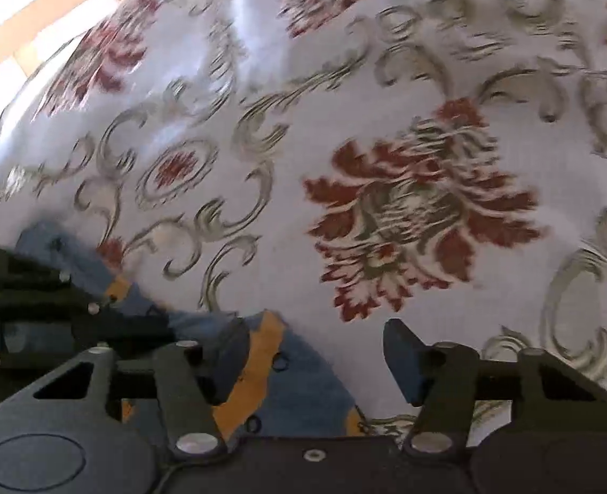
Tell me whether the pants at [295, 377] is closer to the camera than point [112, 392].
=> No.
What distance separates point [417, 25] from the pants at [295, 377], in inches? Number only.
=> 11.5
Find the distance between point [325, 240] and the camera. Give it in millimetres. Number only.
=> 257
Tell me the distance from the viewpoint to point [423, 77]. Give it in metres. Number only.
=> 0.305
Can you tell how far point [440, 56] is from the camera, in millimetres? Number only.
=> 284
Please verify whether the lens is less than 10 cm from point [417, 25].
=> No.
